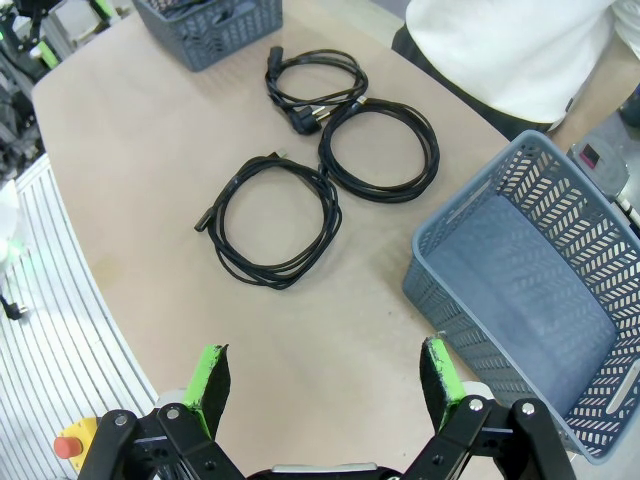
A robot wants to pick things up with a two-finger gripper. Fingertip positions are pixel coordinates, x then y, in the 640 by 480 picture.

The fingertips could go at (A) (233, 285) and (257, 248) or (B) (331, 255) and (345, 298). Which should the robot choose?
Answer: A

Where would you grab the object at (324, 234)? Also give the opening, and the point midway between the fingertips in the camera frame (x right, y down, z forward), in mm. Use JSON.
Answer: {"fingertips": [[307, 238], [335, 255]], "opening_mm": 40, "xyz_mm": [1, -1, 430]}

